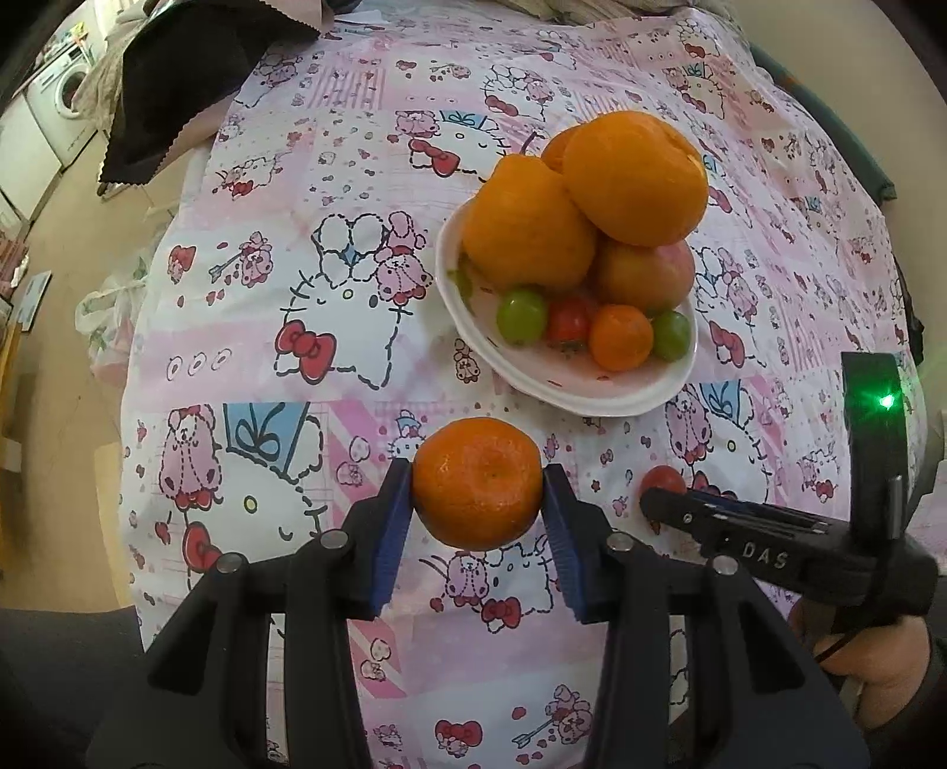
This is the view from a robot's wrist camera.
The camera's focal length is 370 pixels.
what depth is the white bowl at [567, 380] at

About 22 cm.

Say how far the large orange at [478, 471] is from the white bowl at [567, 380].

About 13 cm.

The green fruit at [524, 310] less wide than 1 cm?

No.

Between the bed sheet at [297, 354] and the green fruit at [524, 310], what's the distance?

About 14 cm.

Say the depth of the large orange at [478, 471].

About 11 cm.

